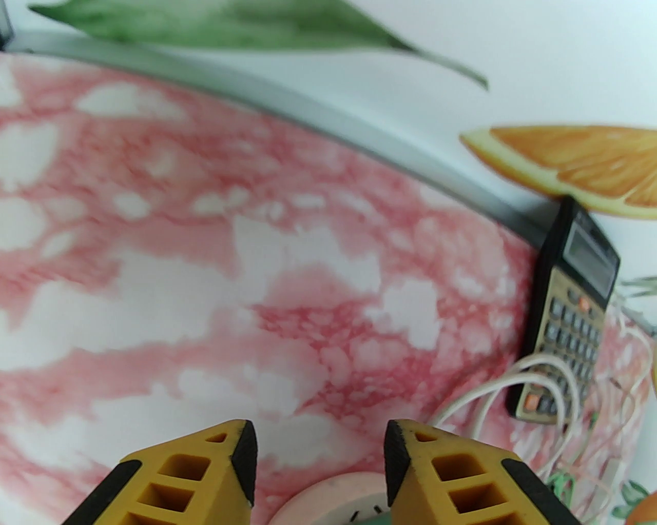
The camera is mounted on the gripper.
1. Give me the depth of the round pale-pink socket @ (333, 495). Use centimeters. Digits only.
14.5
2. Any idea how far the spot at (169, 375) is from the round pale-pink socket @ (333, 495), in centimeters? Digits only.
10.1
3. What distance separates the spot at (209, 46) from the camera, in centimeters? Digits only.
17.3
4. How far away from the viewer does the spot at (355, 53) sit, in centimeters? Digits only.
16.5
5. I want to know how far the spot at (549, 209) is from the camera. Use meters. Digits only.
0.255
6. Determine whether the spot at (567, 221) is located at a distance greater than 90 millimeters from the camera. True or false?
True
